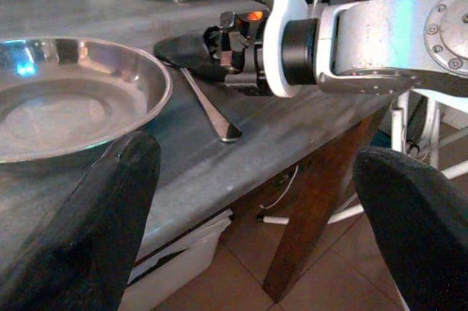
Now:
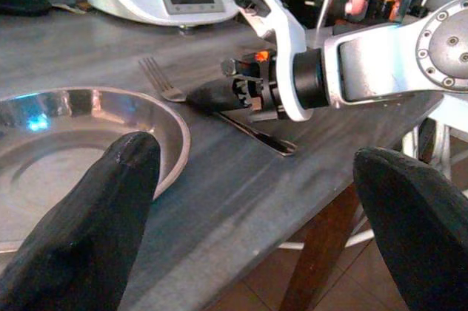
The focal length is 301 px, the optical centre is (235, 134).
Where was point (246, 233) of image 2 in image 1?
[222, 172]
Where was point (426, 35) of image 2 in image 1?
moved
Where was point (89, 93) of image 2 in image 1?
[77, 43]
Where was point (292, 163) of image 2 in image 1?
[272, 117]
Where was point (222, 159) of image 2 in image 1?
[205, 110]
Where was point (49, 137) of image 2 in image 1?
[36, 83]
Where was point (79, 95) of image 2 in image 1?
[67, 45]
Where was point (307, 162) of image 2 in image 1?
[287, 117]
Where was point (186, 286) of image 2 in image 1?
[160, 211]
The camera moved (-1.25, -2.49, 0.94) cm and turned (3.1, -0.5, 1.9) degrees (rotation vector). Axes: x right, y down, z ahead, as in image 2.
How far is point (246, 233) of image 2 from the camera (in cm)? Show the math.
Match in image 1: (222, 172)
Lens distortion: small
Without the rotation = (222, 172) rotated by (-3.1, 0.5, -1.9) degrees = (226, 189)
Disparity in y = 189 − 233 = -44 px
Pixels from centre = 189 − 134 = 55 px
Depth = (focal length × move down − pixels from centre × move ahead) / disparity = (301 × (-2.49) − 55 × 0.94) / (-44) = (-749.49 − 51.7) / (-44) = -801.19 / (-44) = 18.2 cm
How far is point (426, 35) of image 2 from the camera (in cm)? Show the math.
Match in image 1: it moved, so can't triangulate
Depth ≈ 17.3 cm
